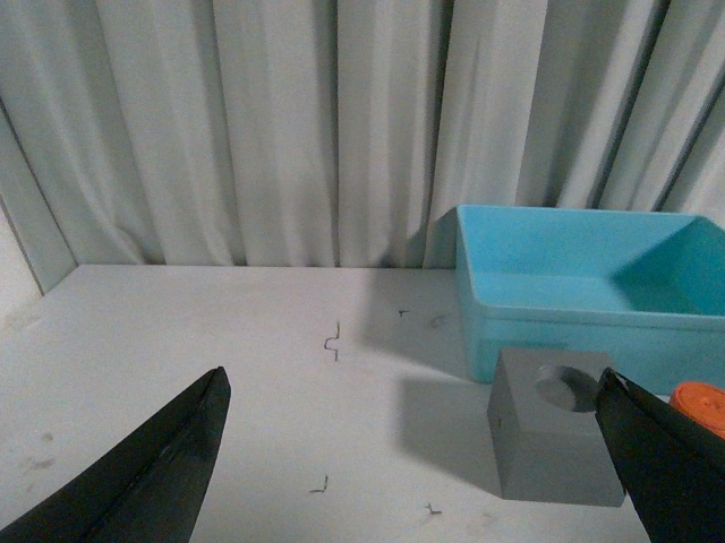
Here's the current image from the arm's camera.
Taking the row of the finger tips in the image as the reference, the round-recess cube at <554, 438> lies below it.
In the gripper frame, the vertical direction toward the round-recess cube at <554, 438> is down.
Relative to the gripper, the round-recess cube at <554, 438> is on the right.
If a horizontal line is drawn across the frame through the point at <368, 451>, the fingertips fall above it.
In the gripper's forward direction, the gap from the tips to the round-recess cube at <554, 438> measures 13.7 centimetres.
